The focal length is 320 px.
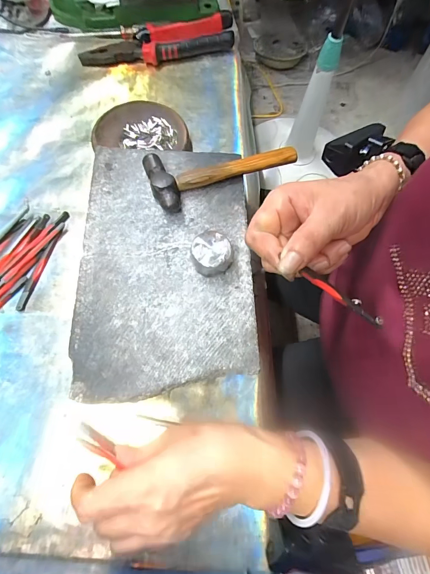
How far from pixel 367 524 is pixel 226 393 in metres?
0.145

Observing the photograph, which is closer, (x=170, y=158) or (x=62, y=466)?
(x=62, y=466)

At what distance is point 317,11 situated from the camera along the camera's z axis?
128.8 cm

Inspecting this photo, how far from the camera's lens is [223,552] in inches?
10.36

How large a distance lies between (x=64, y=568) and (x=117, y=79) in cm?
53.9

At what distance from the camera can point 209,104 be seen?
44.6 cm

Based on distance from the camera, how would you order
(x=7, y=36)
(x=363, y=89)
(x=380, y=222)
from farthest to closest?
(x=363, y=89) → (x=7, y=36) → (x=380, y=222)

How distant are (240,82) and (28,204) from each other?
1.099 feet

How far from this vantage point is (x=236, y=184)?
12.85 inches

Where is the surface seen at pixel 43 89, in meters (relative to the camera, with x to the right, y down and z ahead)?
(-0.228, -0.266, 0.448)

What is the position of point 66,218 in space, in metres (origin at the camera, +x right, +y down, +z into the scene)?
(-0.164, -0.077, 0.372)

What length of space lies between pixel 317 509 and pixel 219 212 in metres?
0.257

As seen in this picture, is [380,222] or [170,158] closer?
[380,222]

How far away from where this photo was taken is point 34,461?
0.926 feet

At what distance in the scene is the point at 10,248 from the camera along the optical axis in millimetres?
341

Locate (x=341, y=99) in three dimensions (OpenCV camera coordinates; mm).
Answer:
(509, -746, 1253)

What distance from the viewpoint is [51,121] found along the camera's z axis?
42.8 cm

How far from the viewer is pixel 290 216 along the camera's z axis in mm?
244

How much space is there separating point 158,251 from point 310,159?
0.864m

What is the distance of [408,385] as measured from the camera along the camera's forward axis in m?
0.234

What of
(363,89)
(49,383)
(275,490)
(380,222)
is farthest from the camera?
(363,89)

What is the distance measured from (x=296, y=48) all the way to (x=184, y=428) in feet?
4.771
